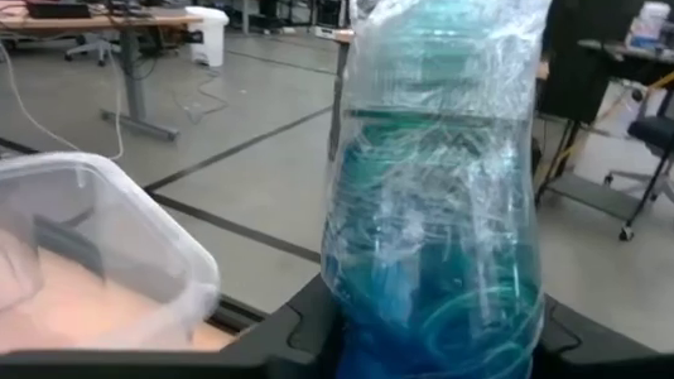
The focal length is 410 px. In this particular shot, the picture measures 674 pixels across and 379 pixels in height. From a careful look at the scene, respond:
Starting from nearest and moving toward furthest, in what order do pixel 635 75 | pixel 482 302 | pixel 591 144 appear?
pixel 482 302
pixel 635 75
pixel 591 144

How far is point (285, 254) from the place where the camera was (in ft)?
5.966

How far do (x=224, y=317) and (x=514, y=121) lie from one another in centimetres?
33.2

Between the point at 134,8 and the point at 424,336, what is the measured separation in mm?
2932

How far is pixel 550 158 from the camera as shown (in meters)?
2.581

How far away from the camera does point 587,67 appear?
7.214 ft

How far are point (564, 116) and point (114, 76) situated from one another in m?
3.800

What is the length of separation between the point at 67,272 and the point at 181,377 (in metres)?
0.437

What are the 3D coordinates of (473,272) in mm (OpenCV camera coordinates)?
(22, 14, 65)

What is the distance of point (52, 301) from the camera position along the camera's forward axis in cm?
36.4

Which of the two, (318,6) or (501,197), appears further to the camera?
(318,6)

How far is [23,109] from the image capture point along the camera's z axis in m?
2.997

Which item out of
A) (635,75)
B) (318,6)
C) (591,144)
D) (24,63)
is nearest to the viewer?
(635,75)

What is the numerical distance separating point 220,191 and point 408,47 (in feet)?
7.509

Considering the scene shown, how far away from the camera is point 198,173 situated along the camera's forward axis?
242.0 cm

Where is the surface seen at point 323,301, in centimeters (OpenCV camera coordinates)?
(-0.2, 2.1, 7.5)

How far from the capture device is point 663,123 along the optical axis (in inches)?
92.12

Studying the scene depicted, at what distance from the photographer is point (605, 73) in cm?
220.4

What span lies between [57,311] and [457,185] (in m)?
0.399

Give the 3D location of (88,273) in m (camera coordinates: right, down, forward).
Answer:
(-0.235, 0.080, 0.400)

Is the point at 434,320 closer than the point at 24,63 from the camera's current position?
Yes

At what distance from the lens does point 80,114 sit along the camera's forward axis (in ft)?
9.886

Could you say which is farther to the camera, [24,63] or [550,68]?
[24,63]
